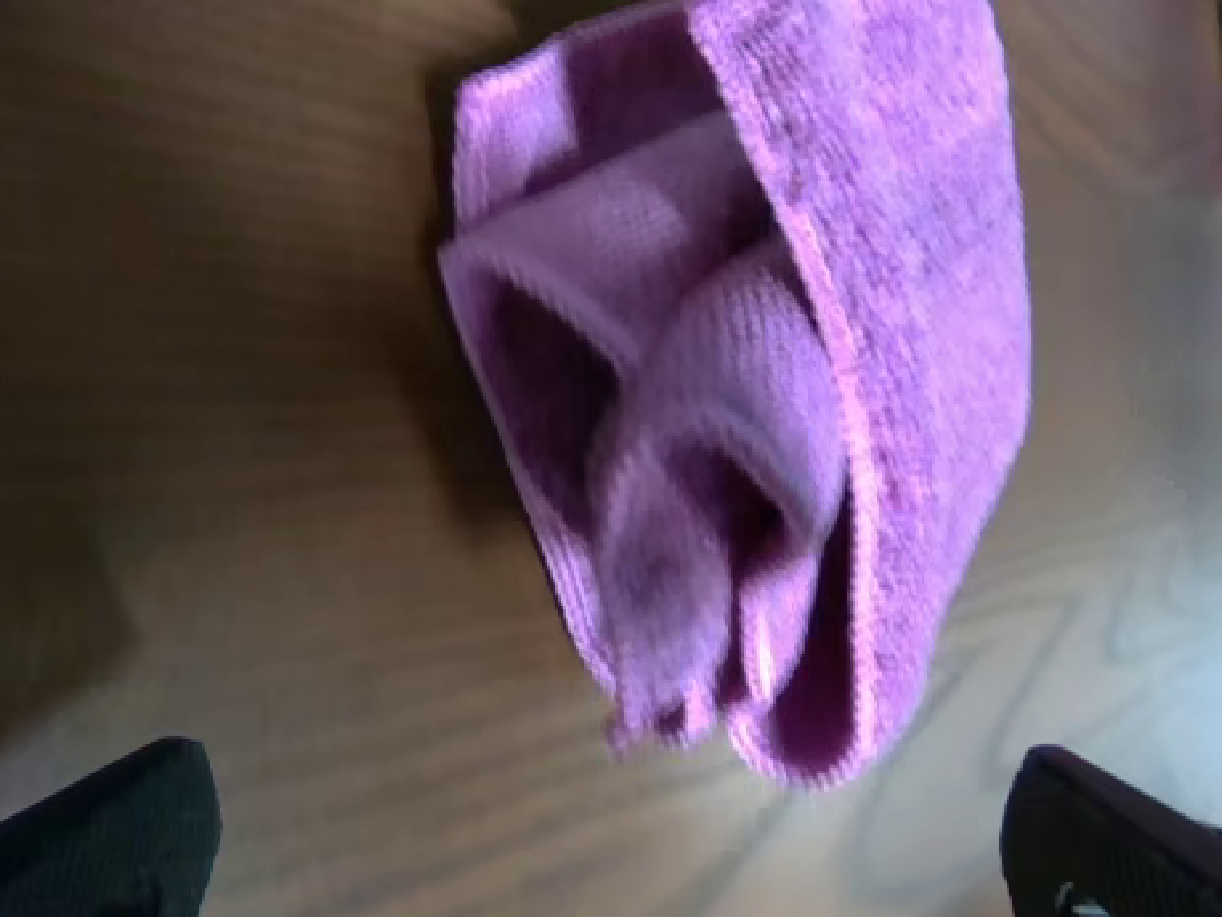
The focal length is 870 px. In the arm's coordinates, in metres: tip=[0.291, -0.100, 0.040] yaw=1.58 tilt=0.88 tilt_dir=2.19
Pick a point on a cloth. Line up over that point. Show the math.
Cloth: pixel (798, 168)
Going straight down, the gripper lands at: (347, 694)
Gap right in the picture ≈ 0.028 m
Gap up in the picture ≈ 0.074 m
Picture right, in the arm's axes = (cos(yaw), sin(yaw)) = (cos(1.58), sin(1.58)) = (-0.009, 1.000)
Picture up, in the arm's axes = (-sin(yaw), cos(yaw)) = (-1.000, -0.009)
Move = gap right * picture right + gap up * picture up = 0.028 * (-0.009, 1.000) + 0.074 * (-1.000, -0.009) = (-0.074, 0.027) m
New position = tip + move = (0.291, -0.100) + (-0.074, 0.027) = (0.217, -0.073) m
Length of the move = sqrt((-0.074)^2 + 0.027^2) = 0.079 m
Lined up before moving (within 0.02 m)? 0.079 >= 0.02, so no
